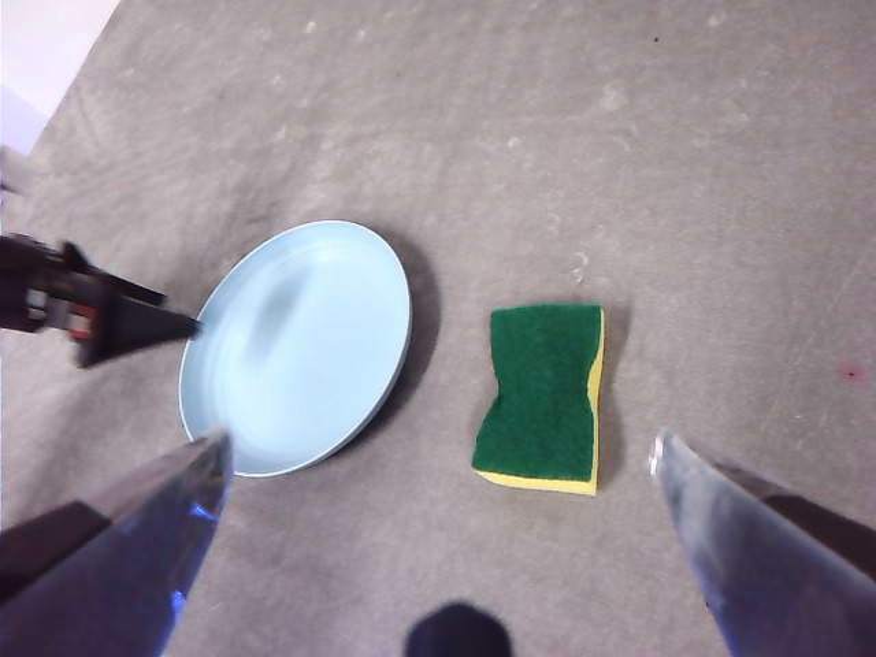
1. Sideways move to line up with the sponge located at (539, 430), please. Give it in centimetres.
Right 5.0 centimetres
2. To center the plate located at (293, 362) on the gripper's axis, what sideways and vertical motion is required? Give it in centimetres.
Left 11.7 centimetres, down 12.1 centimetres
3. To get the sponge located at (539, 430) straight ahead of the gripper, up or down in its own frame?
Down
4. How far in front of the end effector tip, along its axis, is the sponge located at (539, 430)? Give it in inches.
6.8 inches
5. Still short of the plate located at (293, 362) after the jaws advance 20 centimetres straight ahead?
Yes
